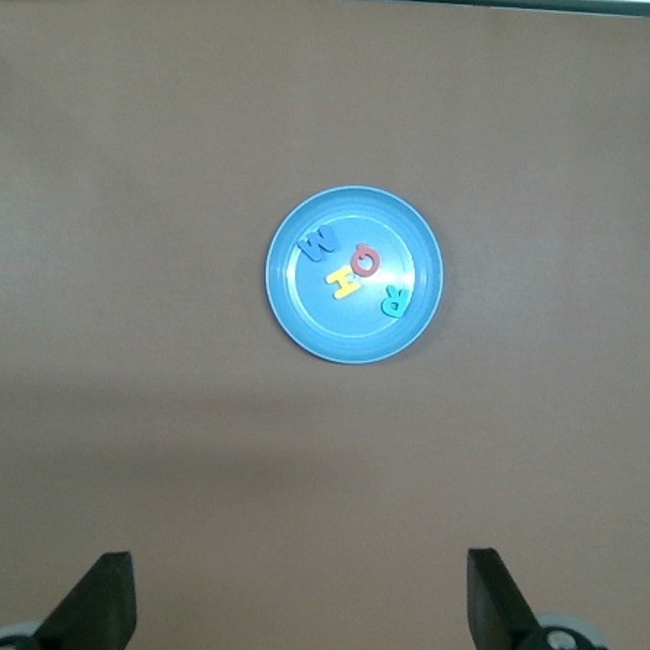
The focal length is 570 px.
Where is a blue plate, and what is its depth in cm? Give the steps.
Pixel: (329, 330)
Edge pixels: (290, 338), (417, 211)
Size in the image = √((417 − 290)² + (338 − 211)²) = 180 px
True size ≈ 20.2 cm
Distance = focal length × true size ÷ size in the image = 570 × 20.2 ÷ 180 = 64.0 cm
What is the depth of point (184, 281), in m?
0.659
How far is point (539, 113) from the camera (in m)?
0.646
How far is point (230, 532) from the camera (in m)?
0.673
